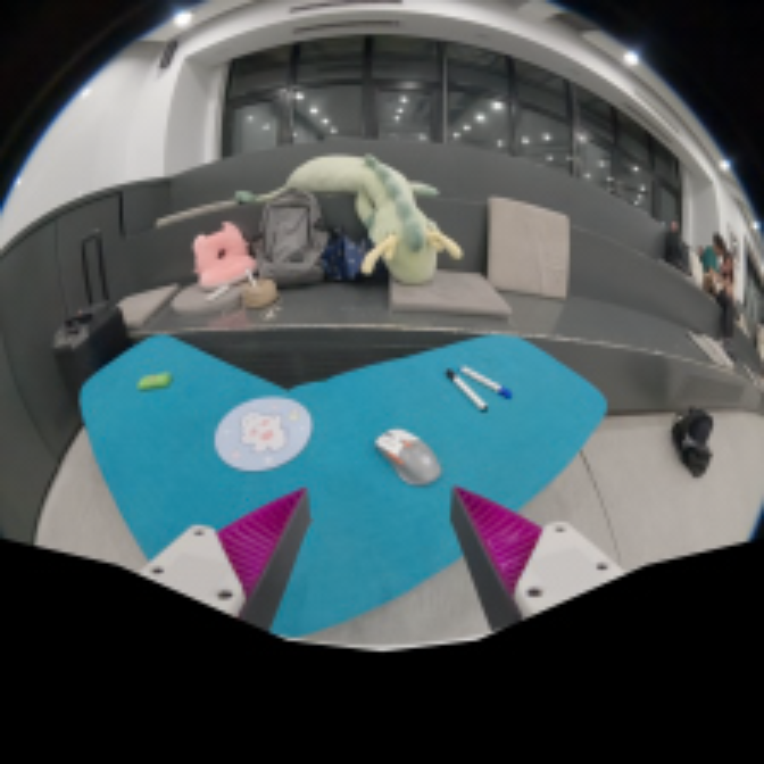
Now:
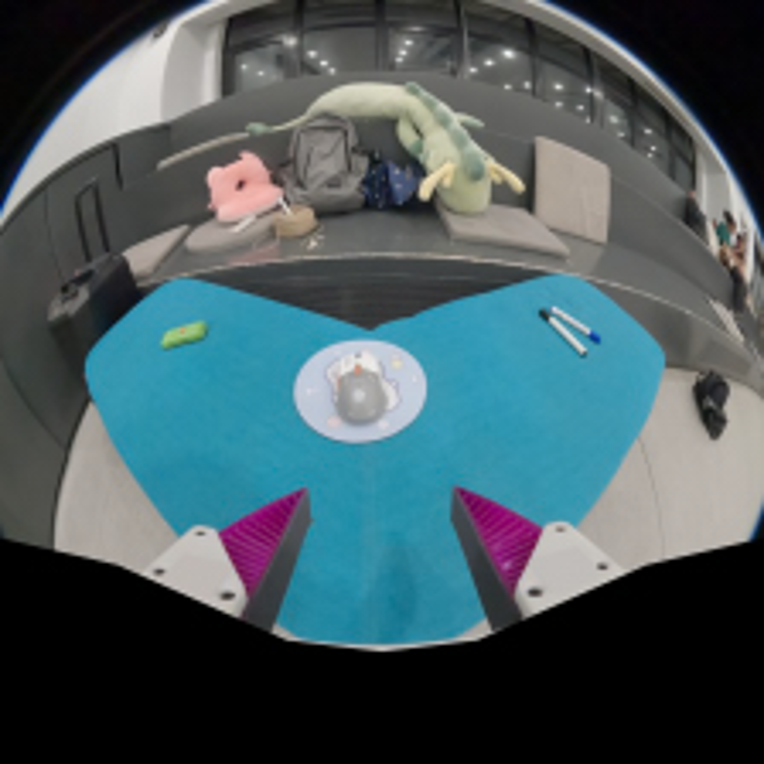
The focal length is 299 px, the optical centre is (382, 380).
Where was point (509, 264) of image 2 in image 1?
[440, 329]
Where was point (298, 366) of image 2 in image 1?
[225, 414]
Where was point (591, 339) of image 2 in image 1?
[500, 394]
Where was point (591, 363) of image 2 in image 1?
[495, 416]
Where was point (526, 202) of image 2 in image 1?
[482, 266]
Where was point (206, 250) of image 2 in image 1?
[186, 312]
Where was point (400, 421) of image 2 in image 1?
[282, 459]
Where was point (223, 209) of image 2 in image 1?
[205, 275]
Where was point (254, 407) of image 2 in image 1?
[188, 439]
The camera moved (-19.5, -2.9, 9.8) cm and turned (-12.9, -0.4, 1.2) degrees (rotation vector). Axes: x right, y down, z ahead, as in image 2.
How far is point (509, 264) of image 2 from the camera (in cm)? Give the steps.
In image 1: (440, 329)
Lens distortion: too large to triangulate
Depth by eye ≈ 79.1 cm
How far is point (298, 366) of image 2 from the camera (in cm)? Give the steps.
In image 1: (225, 414)
Lens distortion: too large to triangulate
Depth by eye ≈ 48.7 cm
